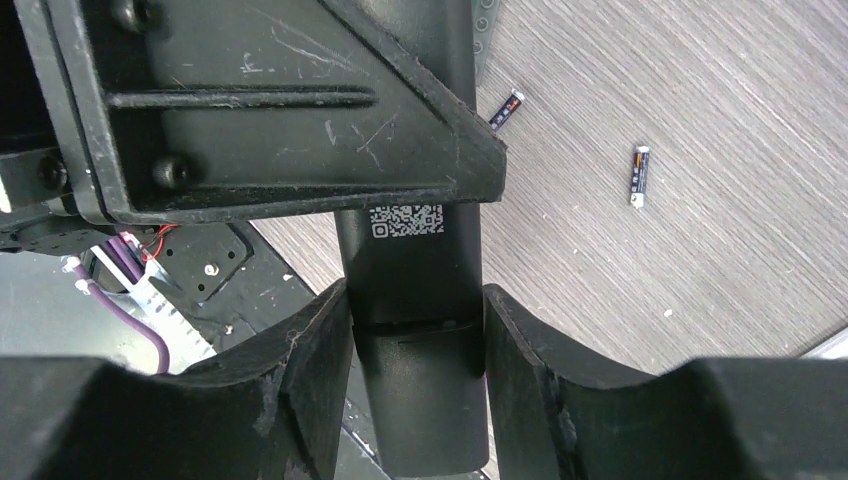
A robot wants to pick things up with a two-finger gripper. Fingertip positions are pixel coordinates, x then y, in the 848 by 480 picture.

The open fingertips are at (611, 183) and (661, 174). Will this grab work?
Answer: Yes

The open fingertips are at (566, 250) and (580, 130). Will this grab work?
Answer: No

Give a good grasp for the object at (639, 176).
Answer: [[599, 174], [677, 182]]

